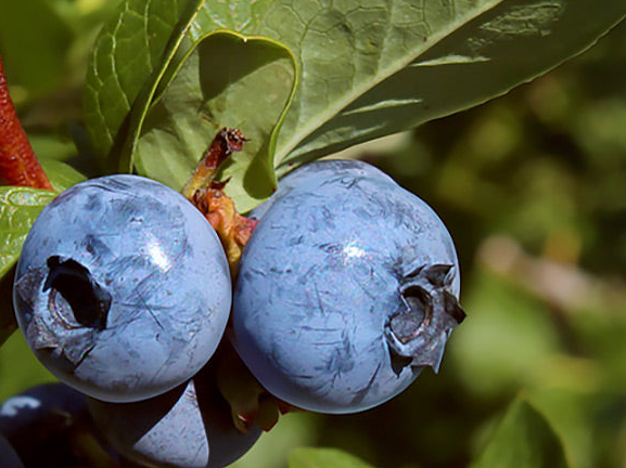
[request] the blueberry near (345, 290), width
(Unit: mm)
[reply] 15 mm
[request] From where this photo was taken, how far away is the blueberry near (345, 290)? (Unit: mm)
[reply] 92 mm
